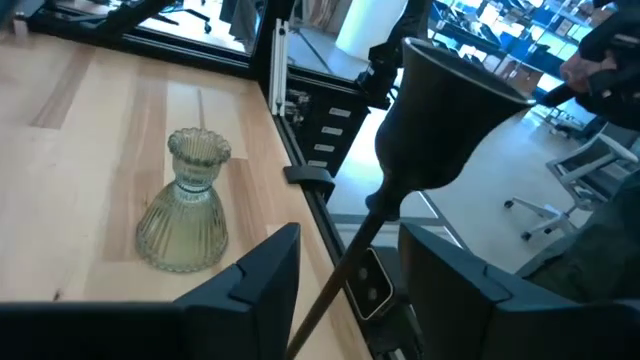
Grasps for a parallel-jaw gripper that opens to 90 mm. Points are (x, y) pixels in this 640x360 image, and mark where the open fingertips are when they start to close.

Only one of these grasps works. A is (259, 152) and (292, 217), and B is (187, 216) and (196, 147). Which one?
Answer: B

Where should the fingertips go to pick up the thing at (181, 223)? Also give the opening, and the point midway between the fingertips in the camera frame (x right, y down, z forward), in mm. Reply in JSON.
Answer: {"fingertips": [[147, 176], [237, 188]], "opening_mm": 60, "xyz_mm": [-89, 0, 225]}

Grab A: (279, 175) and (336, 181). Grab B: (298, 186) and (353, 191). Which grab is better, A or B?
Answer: A

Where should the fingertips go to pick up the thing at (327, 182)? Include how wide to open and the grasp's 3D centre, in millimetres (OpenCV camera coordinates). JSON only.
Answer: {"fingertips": [[301, 162], [316, 195]], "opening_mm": 62, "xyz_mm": [-17, -6, 395]}

